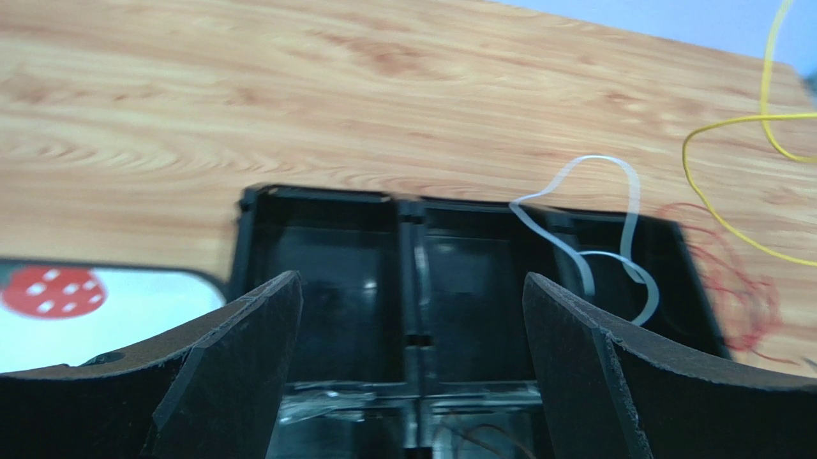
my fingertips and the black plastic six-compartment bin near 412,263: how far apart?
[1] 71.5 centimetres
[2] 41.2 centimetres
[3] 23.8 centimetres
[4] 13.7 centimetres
[4]
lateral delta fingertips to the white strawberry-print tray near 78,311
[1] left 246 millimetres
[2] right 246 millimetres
[1]
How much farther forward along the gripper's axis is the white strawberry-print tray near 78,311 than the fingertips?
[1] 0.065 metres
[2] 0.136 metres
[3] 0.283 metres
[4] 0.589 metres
[1]
